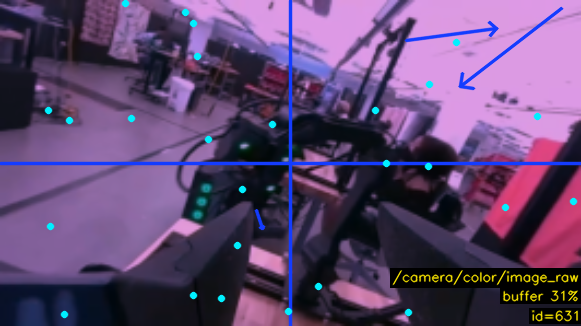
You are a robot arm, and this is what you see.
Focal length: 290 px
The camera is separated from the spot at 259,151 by 0.48 meters.
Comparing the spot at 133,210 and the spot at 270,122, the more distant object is the spot at 133,210.
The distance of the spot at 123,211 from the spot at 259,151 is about 2.19 meters.
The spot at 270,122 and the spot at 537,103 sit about 5.70 meters from each other.
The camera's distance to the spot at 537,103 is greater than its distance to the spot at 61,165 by 2.09 meters.
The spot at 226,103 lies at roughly 6.04 meters from the camera.
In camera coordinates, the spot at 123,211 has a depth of 2.24 meters.
